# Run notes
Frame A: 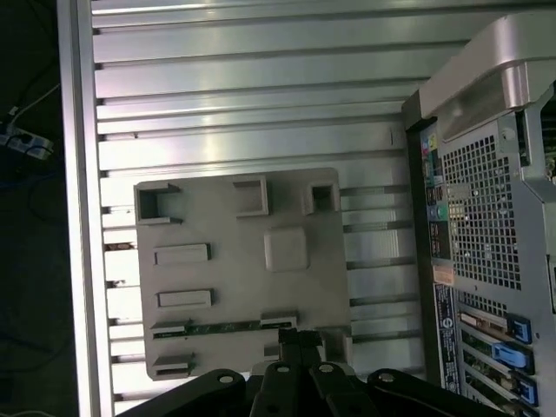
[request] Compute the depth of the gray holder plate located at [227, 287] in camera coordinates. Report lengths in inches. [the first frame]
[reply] Approx. 14 in.
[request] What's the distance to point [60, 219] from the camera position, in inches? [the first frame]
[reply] Approx. 46 in.
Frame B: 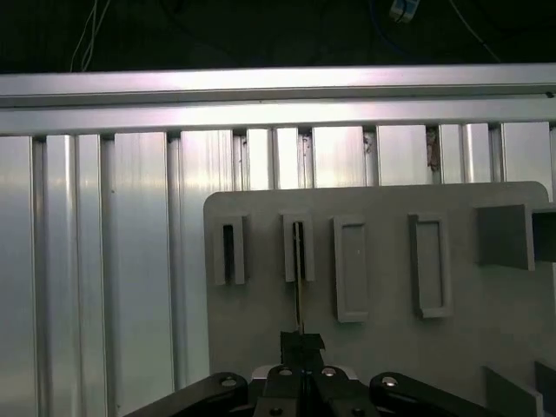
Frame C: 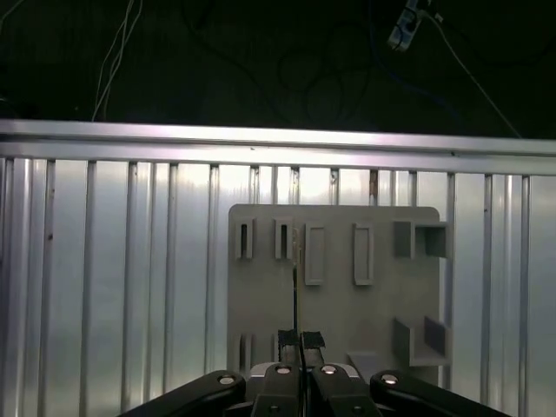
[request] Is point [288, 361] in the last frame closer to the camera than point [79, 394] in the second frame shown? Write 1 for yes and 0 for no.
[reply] 1
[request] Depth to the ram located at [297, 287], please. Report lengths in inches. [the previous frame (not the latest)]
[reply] Approx. 8 in.
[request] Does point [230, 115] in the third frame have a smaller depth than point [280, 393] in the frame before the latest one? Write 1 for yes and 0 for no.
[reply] 0
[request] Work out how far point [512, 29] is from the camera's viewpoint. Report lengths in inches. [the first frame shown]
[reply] Approx. 8 in.
